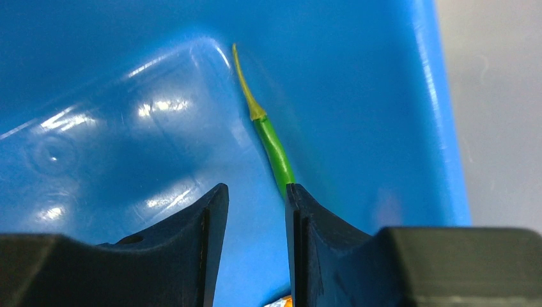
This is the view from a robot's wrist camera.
Query: What's the length of the vector from the surface at 39,186 to the surface at 196,210, in m? A rough figure will do.
Result: Approximately 0.11 m
Query: How far does the surface at 196,210 lie from the point of view of this shot, in m? A rough figure will do.
Result: Approximately 0.10 m
Query: Does the camera see the surface at 139,183 from a shorter distance than the surface at 399,193? Answer yes or no.
Result: No
Query: What is the depth value of the surface at 39,186, in m? A rough figure will do.
Result: Approximately 0.15 m
Query: How far from the surface at 119,78 is the surface at 399,193, in m? A rough figure will do.
Result: Approximately 0.17 m
Query: Depth of the surface at 341,165 from the viewer, in m? A rough figure will do.
Result: Approximately 0.18 m
Query: Let me know the depth of the surface at 119,78. Use m. A rough figure will do.
Result: Approximately 0.16 m
Query: From the surface at 139,183, how far is the surface at 341,165, in m? A rough figure will do.
Result: Approximately 0.13 m
